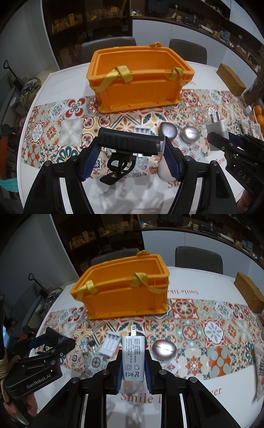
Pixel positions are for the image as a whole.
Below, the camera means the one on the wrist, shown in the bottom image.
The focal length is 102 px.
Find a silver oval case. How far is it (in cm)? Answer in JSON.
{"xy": [164, 349], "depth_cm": 23.4}
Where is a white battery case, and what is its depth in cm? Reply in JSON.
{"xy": [110, 343], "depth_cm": 29.5}
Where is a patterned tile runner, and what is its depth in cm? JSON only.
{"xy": [214, 332], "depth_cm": 25.1}
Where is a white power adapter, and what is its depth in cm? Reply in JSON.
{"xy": [133, 362], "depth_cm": 9.4}
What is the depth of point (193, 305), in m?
0.33
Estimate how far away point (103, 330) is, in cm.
33.6
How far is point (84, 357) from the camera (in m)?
0.29
